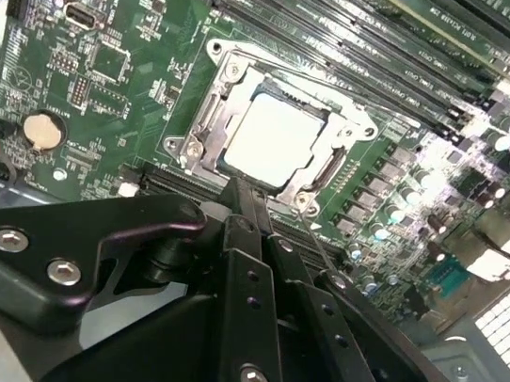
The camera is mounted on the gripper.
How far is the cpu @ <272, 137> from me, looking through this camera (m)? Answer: Looks like 0.201 m.
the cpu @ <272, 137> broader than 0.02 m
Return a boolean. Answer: True
